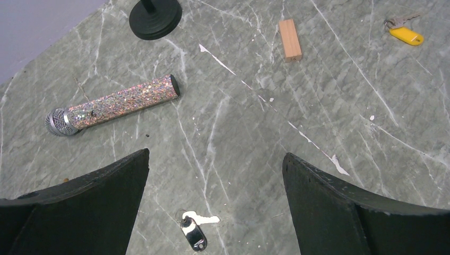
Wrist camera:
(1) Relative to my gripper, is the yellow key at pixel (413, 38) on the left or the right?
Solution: From what I can see, right.
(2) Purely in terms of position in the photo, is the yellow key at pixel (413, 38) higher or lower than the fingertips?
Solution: The yellow key at pixel (413, 38) is higher in the photo.
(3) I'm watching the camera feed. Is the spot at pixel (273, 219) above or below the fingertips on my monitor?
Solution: The spot at pixel (273, 219) appears below the fingertips in the photo.
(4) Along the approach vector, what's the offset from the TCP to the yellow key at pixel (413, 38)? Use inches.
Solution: 9.6 in.
